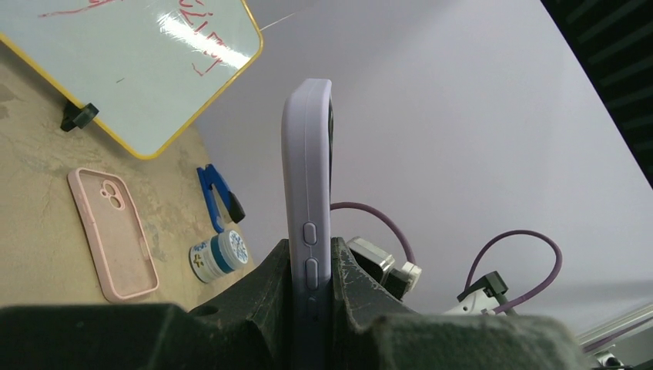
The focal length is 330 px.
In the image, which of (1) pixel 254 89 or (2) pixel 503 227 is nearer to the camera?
(2) pixel 503 227

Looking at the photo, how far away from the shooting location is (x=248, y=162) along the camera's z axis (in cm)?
83.7

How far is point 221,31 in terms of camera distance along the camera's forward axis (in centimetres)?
48.7

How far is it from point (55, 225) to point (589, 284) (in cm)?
98.8

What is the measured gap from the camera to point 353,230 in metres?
0.807

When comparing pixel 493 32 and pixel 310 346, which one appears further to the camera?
pixel 493 32

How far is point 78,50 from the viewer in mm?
361

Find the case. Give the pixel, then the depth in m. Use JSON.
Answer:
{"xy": [115, 239], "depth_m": 0.367}

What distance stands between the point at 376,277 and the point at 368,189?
1.842ft

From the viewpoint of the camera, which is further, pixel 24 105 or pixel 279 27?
pixel 279 27

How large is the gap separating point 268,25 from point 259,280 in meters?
0.901

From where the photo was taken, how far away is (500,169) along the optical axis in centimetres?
79.4

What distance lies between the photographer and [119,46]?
39.0 centimetres

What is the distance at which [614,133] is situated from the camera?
781 mm

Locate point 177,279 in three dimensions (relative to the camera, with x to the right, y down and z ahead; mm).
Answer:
(-213, 126, 455)

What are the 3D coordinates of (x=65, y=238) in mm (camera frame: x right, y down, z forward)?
(-252, 47, 309)

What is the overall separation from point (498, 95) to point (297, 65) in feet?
1.667

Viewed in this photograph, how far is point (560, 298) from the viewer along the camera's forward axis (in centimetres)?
76.2
